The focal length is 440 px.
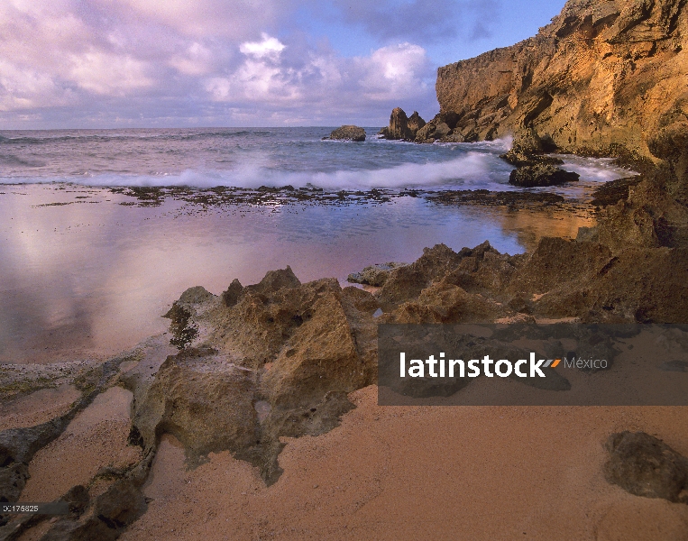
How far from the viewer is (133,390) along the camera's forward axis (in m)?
2.91

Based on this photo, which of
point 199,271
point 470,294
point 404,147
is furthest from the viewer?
point 404,147

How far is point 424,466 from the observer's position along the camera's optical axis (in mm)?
1809

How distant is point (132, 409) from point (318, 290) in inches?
57.7

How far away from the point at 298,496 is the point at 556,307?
91.9 inches

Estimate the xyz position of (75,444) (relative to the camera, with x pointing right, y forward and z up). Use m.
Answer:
(-1.43, 2.34, -0.93)

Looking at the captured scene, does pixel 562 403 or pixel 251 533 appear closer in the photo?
pixel 251 533

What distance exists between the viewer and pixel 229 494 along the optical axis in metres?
1.82

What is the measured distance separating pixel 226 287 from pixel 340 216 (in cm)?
511

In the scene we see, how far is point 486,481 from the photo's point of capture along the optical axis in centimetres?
169

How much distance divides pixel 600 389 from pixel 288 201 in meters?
10.4

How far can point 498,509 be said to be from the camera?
156 centimetres

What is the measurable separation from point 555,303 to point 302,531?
245 cm

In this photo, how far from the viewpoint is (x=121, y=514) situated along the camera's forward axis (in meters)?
1.73

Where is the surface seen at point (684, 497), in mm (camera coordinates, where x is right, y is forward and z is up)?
(1154, 1493, -768)

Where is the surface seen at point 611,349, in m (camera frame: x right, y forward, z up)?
(1.48, 2.43, -0.44)

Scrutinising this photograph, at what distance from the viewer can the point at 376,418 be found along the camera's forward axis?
217 cm

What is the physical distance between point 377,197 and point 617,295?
997cm

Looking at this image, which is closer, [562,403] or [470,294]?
[562,403]

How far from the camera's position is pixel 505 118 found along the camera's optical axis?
118 feet

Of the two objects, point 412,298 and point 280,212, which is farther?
point 280,212

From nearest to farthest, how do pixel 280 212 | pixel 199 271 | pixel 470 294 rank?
pixel 470 294 < pixel 199 271 < pixel 280 212

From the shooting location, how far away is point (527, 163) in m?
21.0
